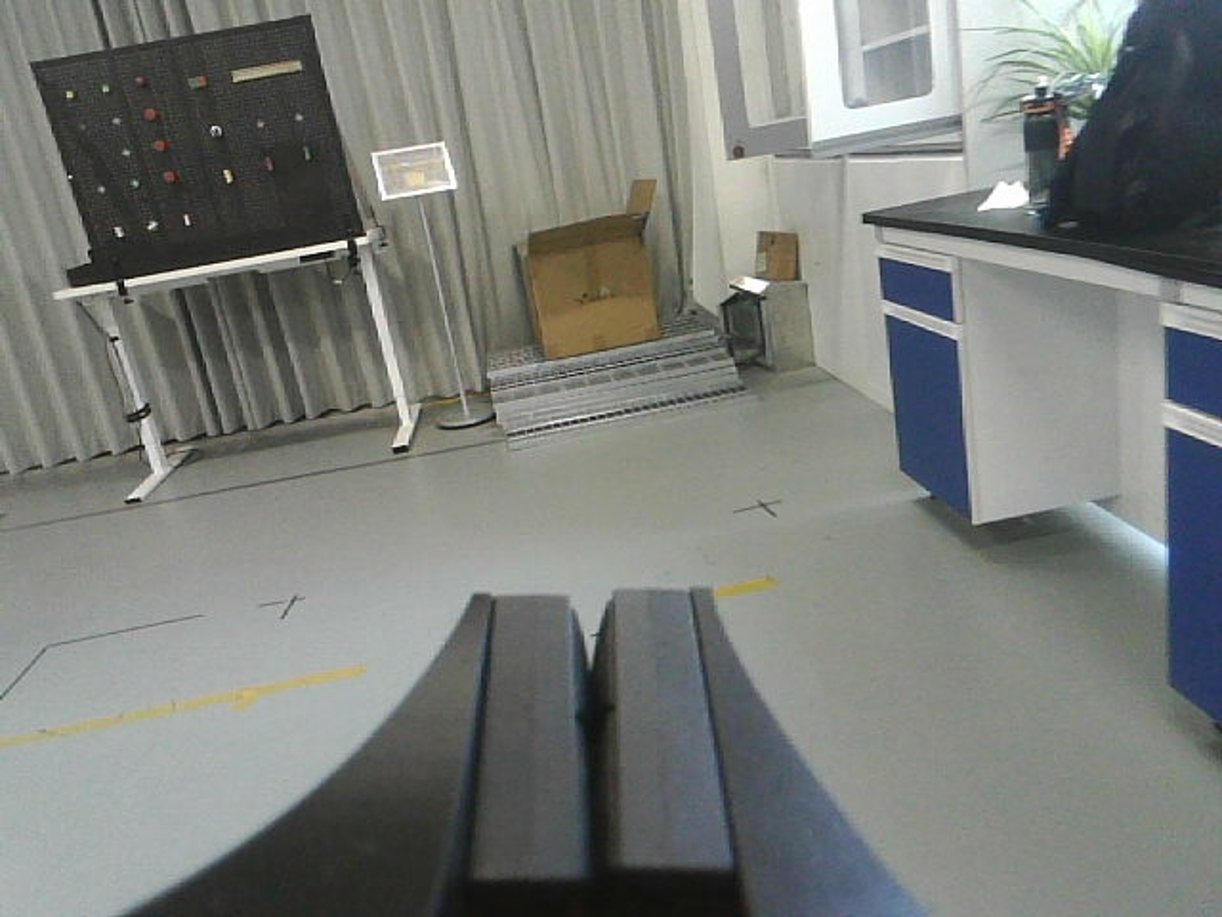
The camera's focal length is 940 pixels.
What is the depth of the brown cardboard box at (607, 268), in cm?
385.9
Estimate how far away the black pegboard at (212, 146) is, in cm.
336.1
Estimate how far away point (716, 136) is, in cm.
418.9
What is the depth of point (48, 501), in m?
3.88
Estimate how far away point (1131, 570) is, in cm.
197.2
